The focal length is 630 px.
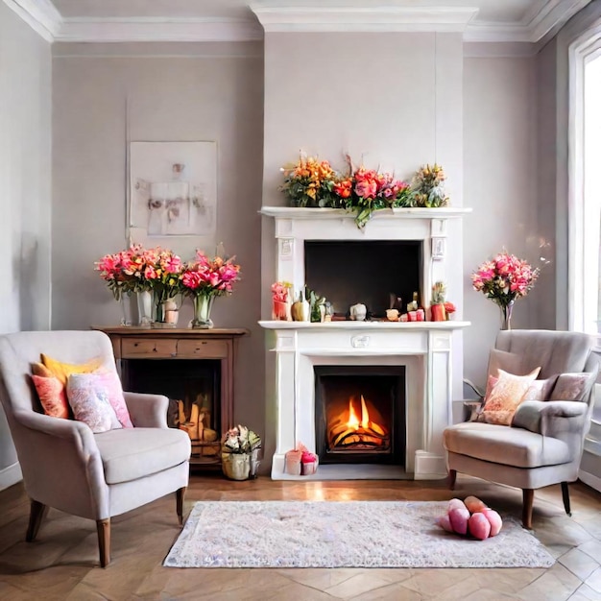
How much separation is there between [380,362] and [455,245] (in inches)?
39.0

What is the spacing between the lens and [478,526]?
301 cm

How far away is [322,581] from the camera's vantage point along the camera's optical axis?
262 centimetres

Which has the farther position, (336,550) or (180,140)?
(180,140)

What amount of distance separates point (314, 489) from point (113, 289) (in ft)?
6.54

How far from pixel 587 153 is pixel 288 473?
9.65 feet

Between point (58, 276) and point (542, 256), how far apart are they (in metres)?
3.63

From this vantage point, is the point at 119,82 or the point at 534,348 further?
the point at 119,82

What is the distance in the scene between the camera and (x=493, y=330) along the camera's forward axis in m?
4.74

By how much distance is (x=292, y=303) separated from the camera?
4359 mm

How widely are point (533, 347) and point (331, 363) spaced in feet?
4.34

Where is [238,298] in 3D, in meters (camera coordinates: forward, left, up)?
(4.73, 0.46, 0.02)

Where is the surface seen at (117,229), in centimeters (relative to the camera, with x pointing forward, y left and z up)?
(477, 138, 53)

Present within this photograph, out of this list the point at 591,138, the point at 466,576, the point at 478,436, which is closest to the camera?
the point at 466,576

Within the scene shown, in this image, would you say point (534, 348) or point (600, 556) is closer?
point (600, 556)

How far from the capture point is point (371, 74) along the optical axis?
4.49 m

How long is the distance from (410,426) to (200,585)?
2160mm

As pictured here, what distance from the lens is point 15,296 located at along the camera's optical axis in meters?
4.23

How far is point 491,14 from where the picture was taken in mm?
4531

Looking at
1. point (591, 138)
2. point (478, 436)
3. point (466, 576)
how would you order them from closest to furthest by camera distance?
point (466, 576), point (478, 436), point (591, 138)

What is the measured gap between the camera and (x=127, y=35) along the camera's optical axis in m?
4.71

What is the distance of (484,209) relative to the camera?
4773mm

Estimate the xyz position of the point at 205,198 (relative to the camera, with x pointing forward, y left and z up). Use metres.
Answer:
(4.75, 0.71, 0.77)
